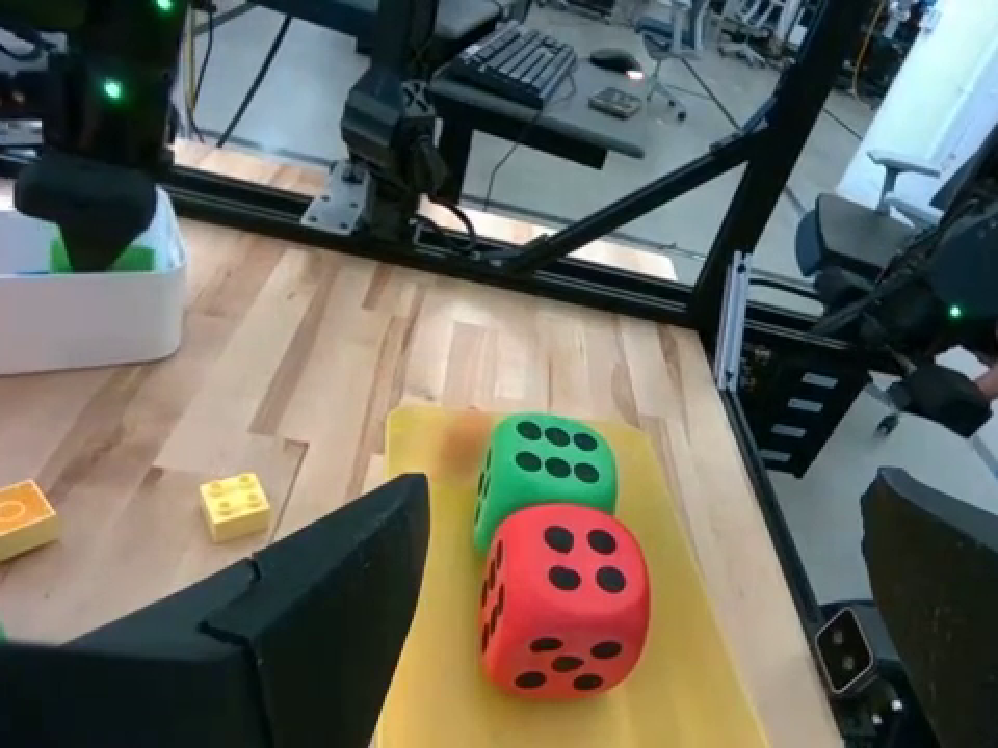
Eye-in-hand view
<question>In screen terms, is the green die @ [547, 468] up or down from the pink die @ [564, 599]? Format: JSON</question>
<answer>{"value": "up"}</answer>
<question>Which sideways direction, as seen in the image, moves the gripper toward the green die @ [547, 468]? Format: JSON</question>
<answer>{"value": "left"}</answer>
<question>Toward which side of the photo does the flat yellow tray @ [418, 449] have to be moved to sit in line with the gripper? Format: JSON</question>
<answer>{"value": "right"}</answer>
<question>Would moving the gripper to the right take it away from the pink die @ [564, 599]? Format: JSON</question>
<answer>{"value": true}</answer>
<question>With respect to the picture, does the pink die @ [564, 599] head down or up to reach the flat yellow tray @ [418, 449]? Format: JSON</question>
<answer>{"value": "up"}</answer>
